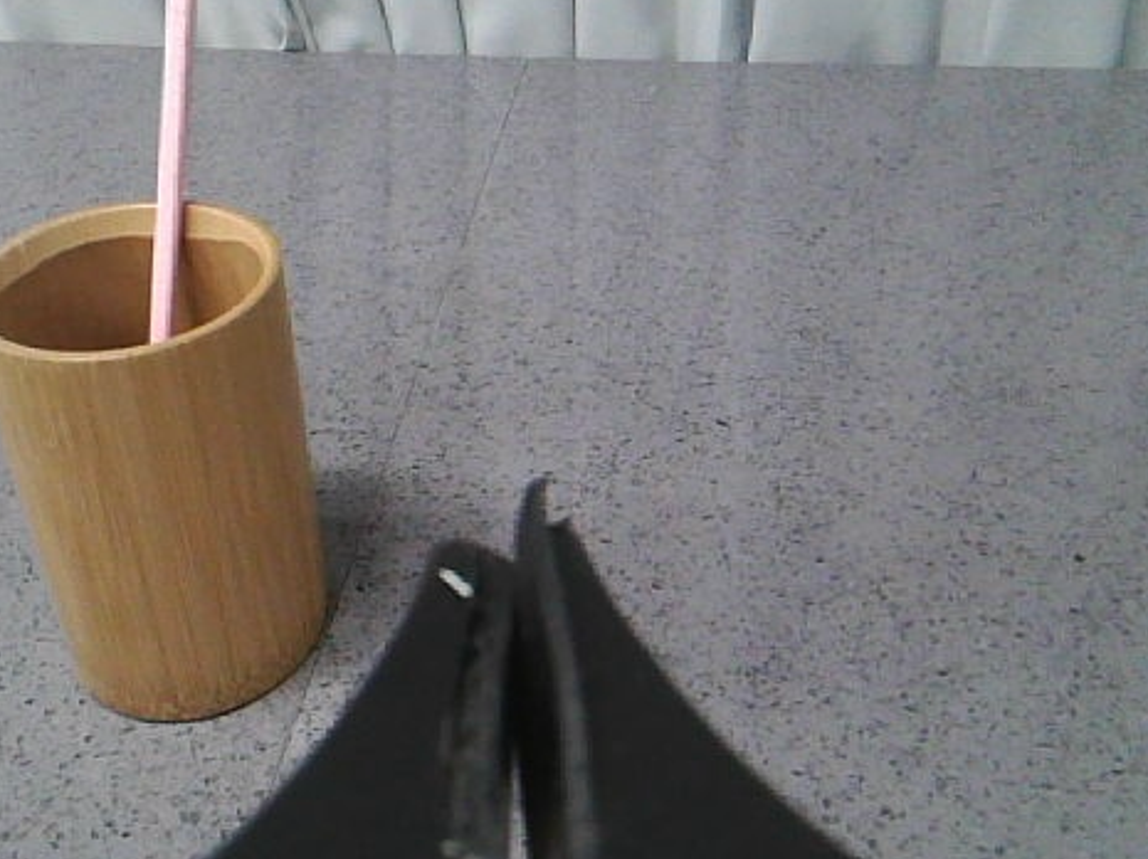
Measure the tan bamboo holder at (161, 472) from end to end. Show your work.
Physical span: about 14.9 cm
Opposite edges: (110, 209), (182, 720)
Span in pixels = sqrt((182 - 110)^2 + (720 - 209)^2) = 516 px
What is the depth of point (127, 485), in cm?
30.9
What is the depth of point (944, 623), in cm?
37.8
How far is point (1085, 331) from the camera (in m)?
0.504
